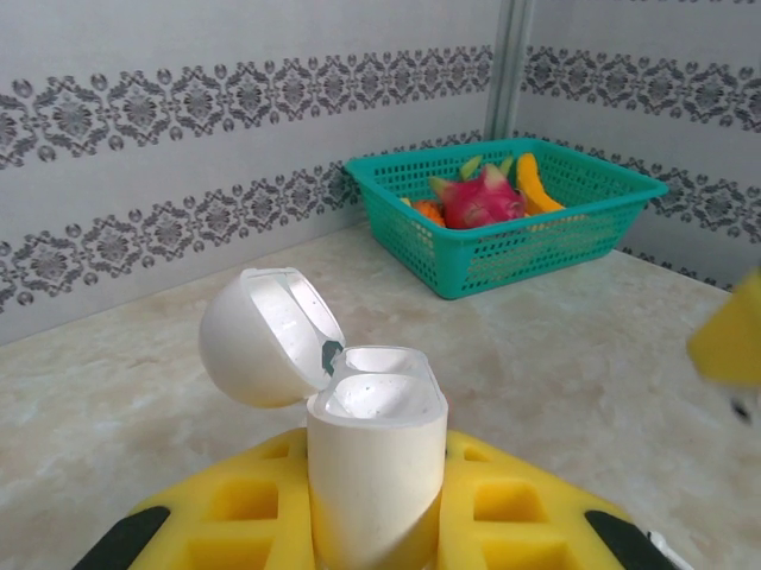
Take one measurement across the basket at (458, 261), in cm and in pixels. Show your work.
Physical size ≈ 36.1 cm
Edge pixels: (372, 232), (660, 195)
Size in pixels = √((660 - 372)² + (232 - 195)²) = 290 px
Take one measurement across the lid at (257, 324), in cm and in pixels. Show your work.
Physical size ≈ 2.0 cm
Edge pixels: (231, 282), (305, 398)
Size in pixels = √((305 - 231)² + (398 - 282)²) = 138 px
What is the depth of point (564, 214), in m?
0.503
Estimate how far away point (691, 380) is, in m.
0.436
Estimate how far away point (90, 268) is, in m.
0.489
